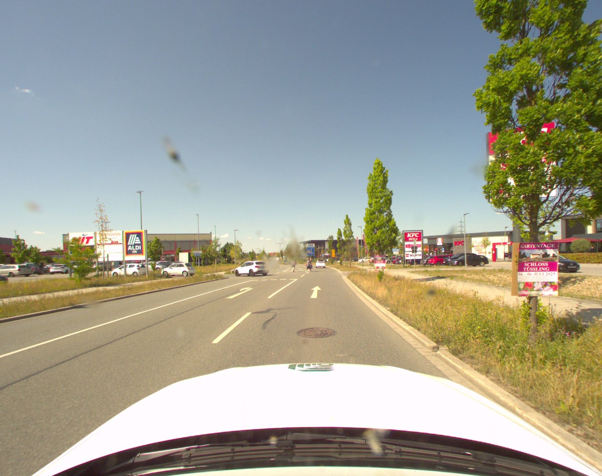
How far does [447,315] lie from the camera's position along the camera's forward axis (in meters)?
6.06

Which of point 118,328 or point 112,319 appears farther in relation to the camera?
point 112,319

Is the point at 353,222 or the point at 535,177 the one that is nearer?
the point at 535,177

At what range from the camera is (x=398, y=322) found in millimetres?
5970

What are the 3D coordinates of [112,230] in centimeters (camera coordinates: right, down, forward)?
(-1504, -57, 2270)

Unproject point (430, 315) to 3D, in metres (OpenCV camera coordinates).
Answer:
(2.54, 1.50, 5.31)

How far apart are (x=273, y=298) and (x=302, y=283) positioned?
669 centimetres

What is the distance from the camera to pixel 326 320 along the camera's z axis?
22.1ft

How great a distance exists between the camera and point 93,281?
1931 centimetres

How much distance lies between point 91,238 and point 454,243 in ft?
240

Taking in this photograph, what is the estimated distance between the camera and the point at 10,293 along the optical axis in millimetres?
14133

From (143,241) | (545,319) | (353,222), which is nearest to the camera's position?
(545,319)

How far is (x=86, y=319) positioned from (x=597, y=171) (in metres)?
11.6

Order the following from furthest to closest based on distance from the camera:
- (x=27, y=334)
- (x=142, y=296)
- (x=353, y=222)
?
(x=353, y=222)
(x=142, y=296)
(x=27, y=334)

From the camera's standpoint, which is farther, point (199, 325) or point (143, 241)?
point (143, 241)

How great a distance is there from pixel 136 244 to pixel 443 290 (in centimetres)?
2638

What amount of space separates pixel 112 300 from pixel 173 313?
20.6ft

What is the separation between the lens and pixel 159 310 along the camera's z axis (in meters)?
8.91

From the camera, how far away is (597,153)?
3.80 m

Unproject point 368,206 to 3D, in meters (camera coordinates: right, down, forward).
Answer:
(3.81, -1.70, 15.68)

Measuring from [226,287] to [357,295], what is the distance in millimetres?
8479

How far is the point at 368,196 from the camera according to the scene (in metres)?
15.8

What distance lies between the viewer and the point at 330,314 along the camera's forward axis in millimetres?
7458
